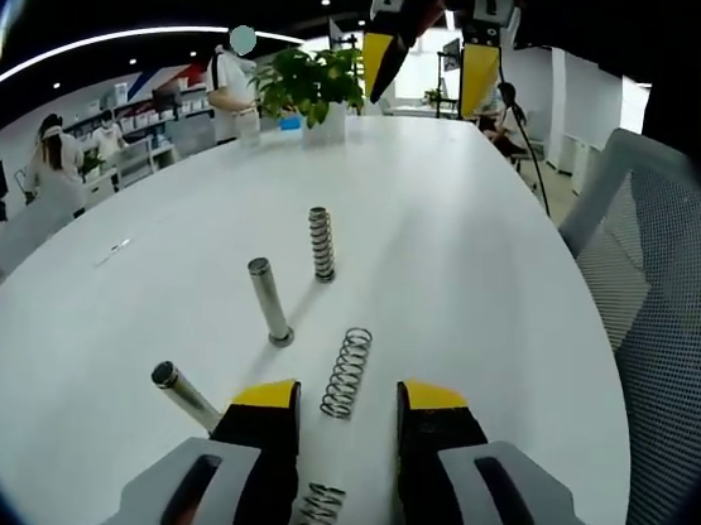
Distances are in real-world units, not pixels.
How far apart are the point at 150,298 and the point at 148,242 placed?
0.15m

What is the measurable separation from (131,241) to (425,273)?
40.6 cm

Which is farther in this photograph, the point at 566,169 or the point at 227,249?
the point at 566,169

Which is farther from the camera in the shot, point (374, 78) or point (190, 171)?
point (190, 171)

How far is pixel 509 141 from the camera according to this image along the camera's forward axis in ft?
7.66

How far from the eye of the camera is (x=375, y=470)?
3.67 inches

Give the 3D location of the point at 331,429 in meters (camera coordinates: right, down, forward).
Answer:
(-0.009, 0.082, 0.112)

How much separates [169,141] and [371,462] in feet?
10.61

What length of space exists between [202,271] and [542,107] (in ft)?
16.83

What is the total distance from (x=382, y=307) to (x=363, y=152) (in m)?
0.52

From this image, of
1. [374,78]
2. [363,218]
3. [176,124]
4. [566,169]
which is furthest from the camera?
[566,169]

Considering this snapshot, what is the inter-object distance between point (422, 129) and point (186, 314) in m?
1.09

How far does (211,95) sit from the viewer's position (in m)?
1.10

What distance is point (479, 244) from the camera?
0.791 feet

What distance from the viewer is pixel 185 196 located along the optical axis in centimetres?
44.9

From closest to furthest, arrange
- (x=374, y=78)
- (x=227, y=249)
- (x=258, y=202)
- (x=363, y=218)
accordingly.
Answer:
(x=374, y=78), (x=227, y=249), (x=363, y=218), (x=258, y=202)

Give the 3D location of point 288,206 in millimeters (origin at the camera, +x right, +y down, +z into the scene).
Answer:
(-82, -74, 341)

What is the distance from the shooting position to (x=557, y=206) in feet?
7.06

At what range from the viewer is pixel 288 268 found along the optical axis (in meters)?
0.23

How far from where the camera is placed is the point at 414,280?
0.20 meters

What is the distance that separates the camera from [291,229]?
288mm

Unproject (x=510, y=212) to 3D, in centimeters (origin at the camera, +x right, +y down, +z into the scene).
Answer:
(21.0, -6.5, 30.0)

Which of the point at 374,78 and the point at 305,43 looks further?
the point at 305,43
